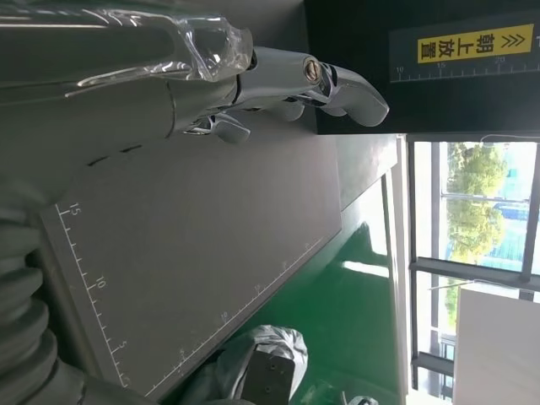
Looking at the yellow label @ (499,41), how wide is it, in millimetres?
19 millimetres
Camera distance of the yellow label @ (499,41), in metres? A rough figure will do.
0.26 metres
